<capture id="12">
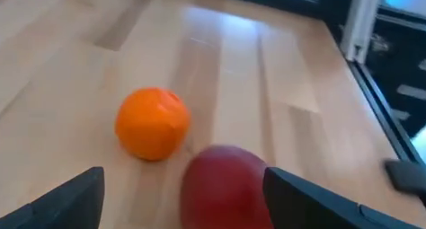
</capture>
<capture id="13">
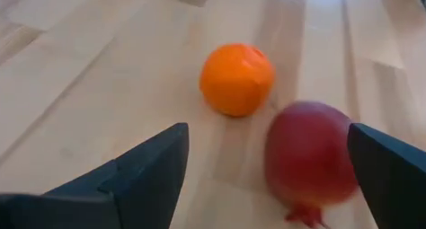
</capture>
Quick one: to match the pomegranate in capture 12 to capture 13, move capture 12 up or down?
up
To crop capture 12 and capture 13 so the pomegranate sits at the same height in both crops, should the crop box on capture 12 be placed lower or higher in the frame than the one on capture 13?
lower
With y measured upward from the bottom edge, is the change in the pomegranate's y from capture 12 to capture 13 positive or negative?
positive
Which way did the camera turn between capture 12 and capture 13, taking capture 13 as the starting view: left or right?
right
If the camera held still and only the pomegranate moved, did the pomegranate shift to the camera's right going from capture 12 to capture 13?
yes
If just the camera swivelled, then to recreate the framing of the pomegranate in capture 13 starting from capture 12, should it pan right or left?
left
